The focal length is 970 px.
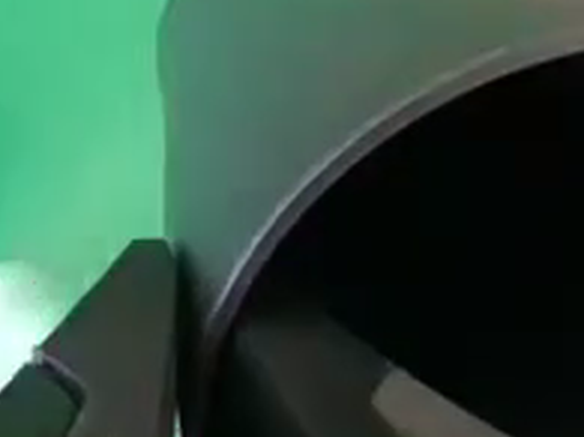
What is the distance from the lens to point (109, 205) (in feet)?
1.385

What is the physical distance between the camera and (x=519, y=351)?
0.524 ft

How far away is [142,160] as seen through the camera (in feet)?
1.413

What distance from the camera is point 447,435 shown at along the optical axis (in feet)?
0.225

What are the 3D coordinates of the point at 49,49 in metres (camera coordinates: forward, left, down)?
(0.414, 0.107, -0.075)

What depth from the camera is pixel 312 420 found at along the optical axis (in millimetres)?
69

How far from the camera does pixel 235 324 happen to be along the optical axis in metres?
0.086

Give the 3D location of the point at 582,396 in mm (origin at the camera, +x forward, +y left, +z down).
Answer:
(152, -40, 25)

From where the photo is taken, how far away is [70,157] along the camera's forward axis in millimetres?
416

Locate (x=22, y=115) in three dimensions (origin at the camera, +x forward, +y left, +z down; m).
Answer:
(0.408, 0.117, -0.044)

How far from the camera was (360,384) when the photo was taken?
0.247ft

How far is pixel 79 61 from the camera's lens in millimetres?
421
